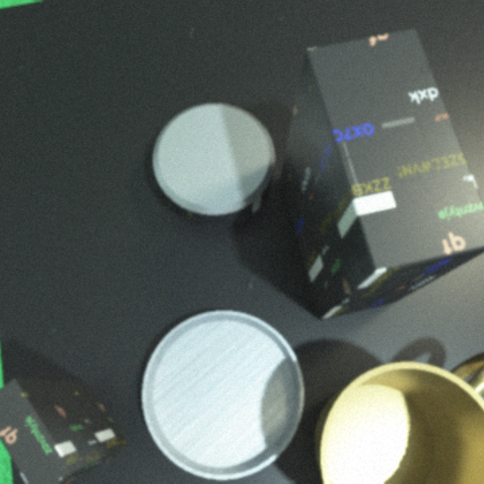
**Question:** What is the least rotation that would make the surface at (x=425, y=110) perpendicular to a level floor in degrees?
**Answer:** 90

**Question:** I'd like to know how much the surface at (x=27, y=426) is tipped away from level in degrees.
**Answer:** 0

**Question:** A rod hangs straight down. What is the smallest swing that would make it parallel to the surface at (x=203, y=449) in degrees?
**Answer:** 90

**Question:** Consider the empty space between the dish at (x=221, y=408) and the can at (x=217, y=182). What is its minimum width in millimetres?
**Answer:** 63

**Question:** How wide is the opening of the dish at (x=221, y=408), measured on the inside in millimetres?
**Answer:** 99

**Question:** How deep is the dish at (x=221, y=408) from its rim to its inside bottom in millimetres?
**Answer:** 13

